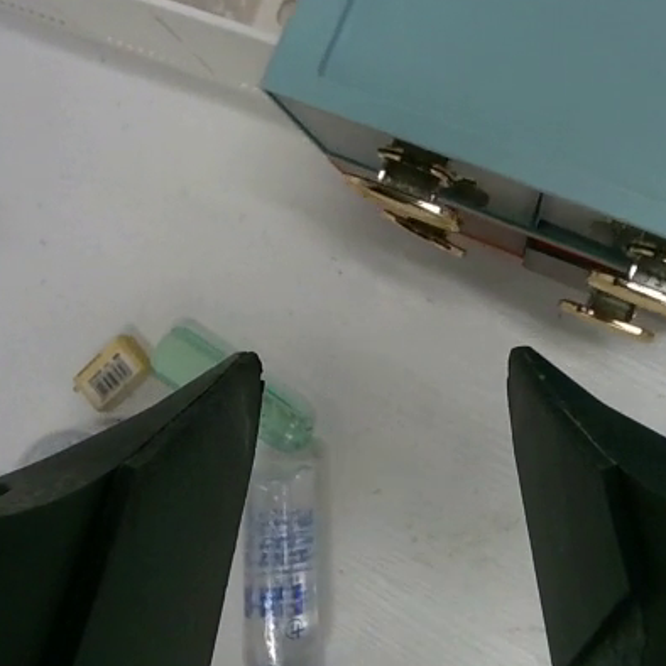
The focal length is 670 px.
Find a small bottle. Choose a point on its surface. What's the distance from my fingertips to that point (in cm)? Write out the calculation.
Where the fingertips would meet: pixel (383, 363), depth ≈ 14.9 cm
Small bottle: pixel (281, 634), depth ≈ 28.4 cm
Ahead = object depth - fingertip depth = 28.4 - 14.9 = 13.5 cm
Right of the fingertips ≈ -4.9 cm
Down from the fingertips ≈ 13.4 cm
Total distance = sqrt(ahead^2 + right^2 + down^2) = sqrt(13.5^2 + (-4.9)^2 + 13.4^2) = 19.6 cm
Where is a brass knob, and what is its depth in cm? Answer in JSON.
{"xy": [604, 310], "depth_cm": 26.0}
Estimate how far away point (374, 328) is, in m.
0.32
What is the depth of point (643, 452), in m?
0.09
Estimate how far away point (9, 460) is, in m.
0.34
